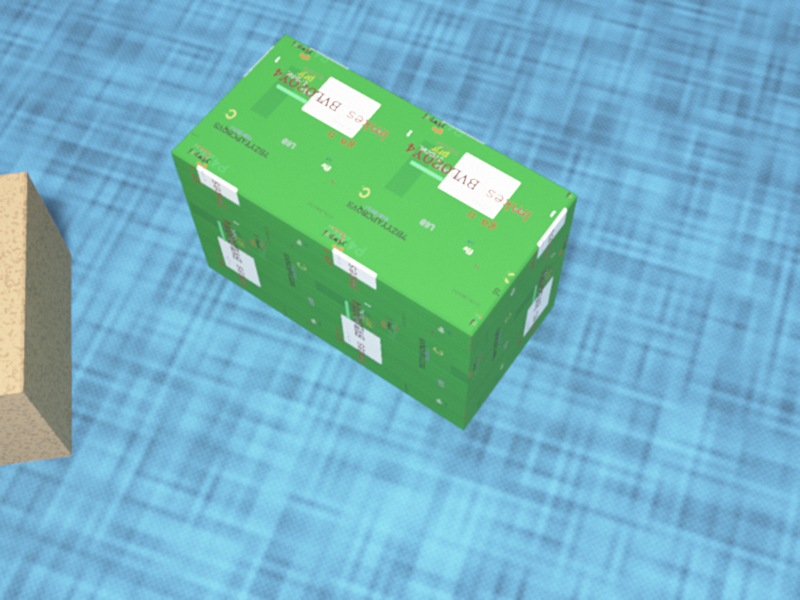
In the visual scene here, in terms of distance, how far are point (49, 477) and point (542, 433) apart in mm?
176

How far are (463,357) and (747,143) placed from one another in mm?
184

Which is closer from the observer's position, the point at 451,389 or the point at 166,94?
the point at 451,389

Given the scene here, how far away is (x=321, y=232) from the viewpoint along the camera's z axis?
359 mm

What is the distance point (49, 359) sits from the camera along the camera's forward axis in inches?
15.46

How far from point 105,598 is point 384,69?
0.24 metres

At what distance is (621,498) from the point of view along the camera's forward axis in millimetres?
396

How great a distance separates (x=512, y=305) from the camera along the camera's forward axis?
14.46 inches

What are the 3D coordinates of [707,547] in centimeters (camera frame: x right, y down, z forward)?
(10.5, 8.4, 38.7)

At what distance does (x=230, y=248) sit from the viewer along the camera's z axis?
0.41 m

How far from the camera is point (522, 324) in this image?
39.8 cm

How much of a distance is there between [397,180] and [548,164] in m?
0.12

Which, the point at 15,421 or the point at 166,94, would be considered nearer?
the point at 15,421

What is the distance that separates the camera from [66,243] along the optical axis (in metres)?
0.45

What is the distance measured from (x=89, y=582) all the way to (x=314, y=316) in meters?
0.12

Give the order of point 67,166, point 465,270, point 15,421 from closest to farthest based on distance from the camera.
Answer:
point 465,270 → point 15,421 → point 67,166

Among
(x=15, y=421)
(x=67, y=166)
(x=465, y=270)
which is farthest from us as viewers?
(x=67, y=166)

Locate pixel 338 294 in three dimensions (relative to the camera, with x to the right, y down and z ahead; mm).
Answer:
(-21, -2, 381)

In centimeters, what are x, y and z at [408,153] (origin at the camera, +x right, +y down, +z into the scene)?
(0.3, -4.8, 37.2)

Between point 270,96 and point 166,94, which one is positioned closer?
point 270,96

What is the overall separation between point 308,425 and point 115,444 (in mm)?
70

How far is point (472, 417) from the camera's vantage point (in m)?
0.41

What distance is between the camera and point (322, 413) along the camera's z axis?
1.355ft
